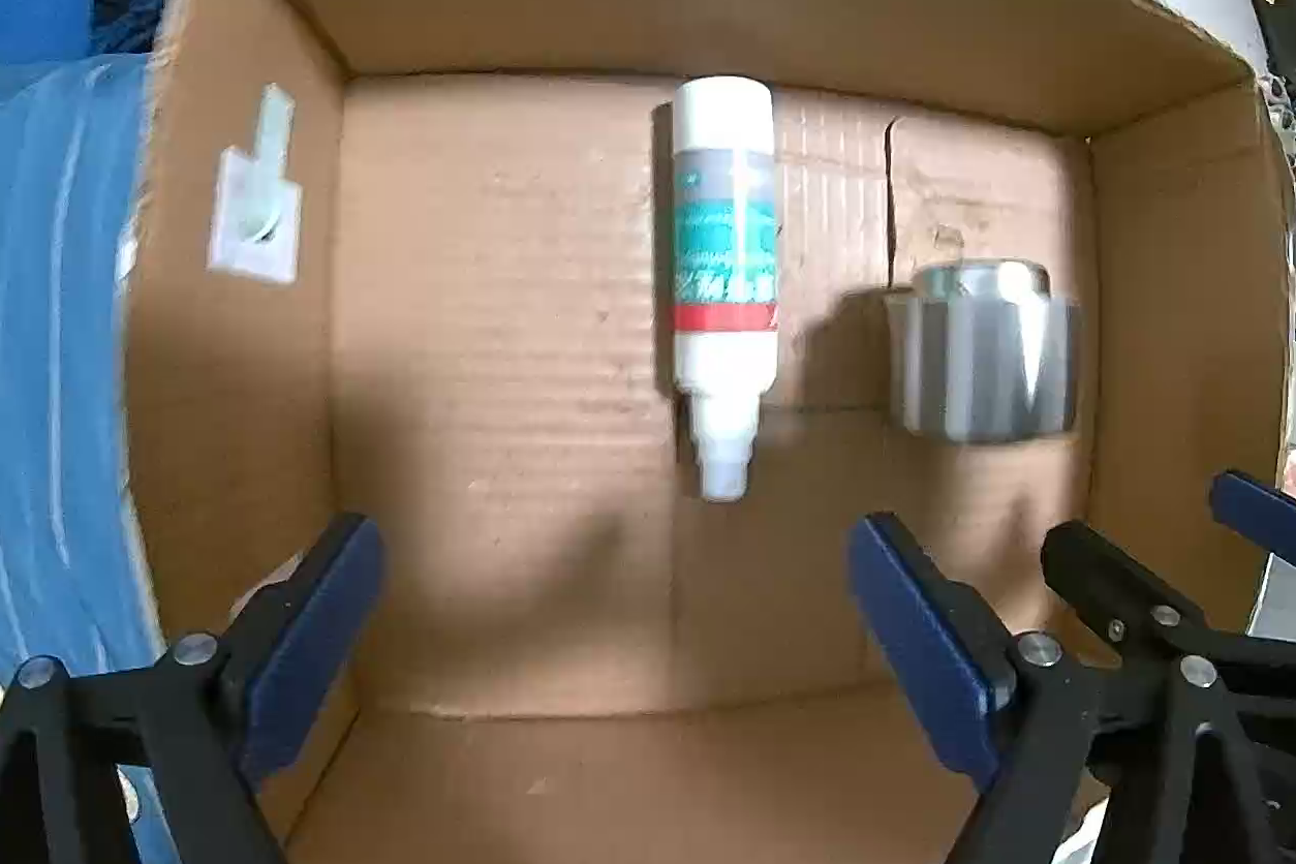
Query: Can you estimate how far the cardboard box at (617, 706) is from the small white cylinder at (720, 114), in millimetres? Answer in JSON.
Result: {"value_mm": 206}
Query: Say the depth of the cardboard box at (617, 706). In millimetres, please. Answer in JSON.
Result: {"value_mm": 206}
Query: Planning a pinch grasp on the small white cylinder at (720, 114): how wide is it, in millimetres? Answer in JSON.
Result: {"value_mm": 31}
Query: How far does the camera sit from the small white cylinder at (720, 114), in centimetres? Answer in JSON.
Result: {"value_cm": 18.0}
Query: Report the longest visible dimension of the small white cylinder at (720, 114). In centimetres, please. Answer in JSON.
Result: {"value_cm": 13.2}
